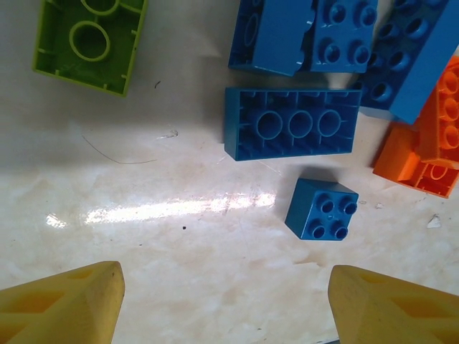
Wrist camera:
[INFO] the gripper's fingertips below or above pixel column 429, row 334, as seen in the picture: above
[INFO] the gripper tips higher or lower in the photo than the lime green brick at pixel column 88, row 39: lower
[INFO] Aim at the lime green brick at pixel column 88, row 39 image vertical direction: up
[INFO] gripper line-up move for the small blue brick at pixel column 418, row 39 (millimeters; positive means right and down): [+90, -71]
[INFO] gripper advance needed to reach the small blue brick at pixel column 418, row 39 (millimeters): 77
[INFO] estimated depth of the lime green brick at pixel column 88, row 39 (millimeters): 105
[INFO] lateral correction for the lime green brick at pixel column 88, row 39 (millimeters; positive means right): -52
